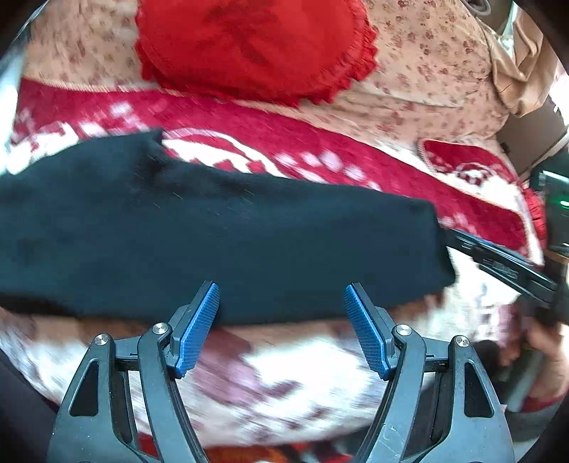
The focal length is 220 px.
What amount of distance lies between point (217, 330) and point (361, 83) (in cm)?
48.6

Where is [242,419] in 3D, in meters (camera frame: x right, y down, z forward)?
(-0.029, 0.136, 0.116)

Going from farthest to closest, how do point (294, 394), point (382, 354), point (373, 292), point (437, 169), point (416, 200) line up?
point (437, 169) → point (416, 200) → point (373, 292) → point (294, 394) → point (382, 354)

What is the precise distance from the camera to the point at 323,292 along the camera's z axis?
0.489 feet

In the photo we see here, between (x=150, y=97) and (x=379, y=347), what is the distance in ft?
1.117

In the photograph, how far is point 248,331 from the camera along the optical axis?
0.465ft

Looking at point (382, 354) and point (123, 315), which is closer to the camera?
point (382, 354)

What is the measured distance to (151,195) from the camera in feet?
0.448

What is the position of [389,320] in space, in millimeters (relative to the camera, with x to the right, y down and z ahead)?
(46, 37, 80)

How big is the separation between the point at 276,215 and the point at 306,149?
4.52 inches

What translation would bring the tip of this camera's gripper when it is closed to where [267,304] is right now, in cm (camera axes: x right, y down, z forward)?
(-0.9, 1.1, 0.5)

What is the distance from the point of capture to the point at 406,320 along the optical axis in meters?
0.183

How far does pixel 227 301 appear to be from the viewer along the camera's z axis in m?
0.130

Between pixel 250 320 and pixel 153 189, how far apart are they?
0.115m

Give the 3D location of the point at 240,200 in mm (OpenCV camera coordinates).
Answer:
(-31, -24, 159)

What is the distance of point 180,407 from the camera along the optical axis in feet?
0.139

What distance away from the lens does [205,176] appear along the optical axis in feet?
0.509

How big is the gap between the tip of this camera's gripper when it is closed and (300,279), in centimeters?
2.2

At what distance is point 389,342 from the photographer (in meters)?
0.066

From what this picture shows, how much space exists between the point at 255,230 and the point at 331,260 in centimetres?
6.1

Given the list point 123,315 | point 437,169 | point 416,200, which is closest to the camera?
point 123,315

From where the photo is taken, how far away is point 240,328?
0.462 ft

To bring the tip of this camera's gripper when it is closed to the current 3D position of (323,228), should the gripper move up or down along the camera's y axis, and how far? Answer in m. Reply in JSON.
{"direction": "up", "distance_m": 0.039}

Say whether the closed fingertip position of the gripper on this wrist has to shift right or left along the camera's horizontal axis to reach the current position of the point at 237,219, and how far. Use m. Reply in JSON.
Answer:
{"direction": "left", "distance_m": 0.030}

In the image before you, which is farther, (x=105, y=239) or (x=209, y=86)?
(x=209, y=86)

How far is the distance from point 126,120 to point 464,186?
0.657 metres

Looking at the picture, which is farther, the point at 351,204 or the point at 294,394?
the point at 351,204
